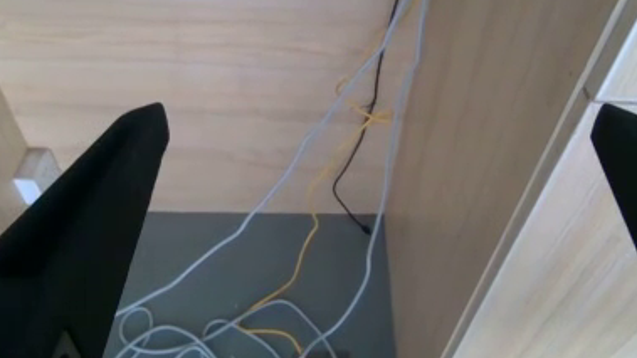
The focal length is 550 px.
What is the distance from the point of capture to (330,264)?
122.1cm

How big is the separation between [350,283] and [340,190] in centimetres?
19.5

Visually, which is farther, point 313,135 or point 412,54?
point 313,135

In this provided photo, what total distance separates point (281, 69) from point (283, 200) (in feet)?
1.213

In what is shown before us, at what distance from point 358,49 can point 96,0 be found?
424 millimetres

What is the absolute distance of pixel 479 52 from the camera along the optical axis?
621 mm

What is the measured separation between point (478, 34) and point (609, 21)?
0.291 m

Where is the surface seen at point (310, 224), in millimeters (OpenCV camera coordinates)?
(-10, 102, 1277)

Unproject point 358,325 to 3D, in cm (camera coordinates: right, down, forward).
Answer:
(8.8, 29.2, 115.0)

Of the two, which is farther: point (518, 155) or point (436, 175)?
point (436, 175)

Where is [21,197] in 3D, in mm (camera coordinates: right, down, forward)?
(-566, 35, 1130)

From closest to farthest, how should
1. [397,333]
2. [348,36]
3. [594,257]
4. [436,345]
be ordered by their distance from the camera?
[594,257]
[436,345]
[348,36]
[397,333]

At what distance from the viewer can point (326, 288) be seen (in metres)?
1.191

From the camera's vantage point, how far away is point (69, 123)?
1102 millimetres

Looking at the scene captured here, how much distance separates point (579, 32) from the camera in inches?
15.28

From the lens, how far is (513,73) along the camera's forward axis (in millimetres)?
517

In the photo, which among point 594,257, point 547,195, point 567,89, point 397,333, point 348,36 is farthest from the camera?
point 397,333

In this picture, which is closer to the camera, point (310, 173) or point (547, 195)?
point (547, 195)

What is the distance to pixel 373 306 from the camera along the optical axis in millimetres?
1170

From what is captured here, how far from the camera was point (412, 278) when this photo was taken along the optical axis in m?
0.956

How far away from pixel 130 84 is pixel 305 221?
478 millimetres

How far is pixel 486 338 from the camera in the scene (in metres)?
0.679

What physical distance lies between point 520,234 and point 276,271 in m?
0.768
